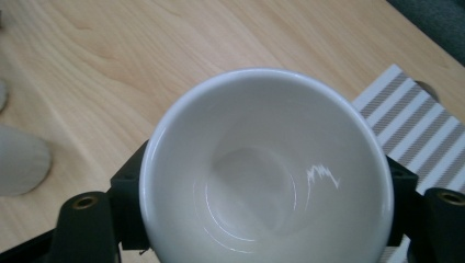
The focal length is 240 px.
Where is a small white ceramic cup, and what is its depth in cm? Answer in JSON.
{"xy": [24, 152], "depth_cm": 20.3}
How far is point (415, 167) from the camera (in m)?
0.270
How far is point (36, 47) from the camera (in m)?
0.275
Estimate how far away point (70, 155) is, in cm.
24.5
